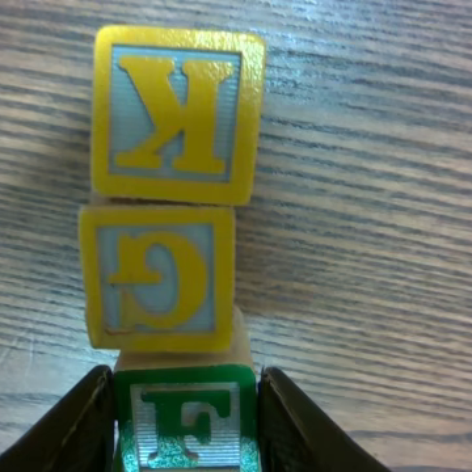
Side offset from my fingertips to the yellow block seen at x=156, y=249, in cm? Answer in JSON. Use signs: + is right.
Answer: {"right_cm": -0.5}
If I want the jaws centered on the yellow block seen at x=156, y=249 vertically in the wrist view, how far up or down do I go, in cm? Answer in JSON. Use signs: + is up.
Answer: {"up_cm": 3.5}
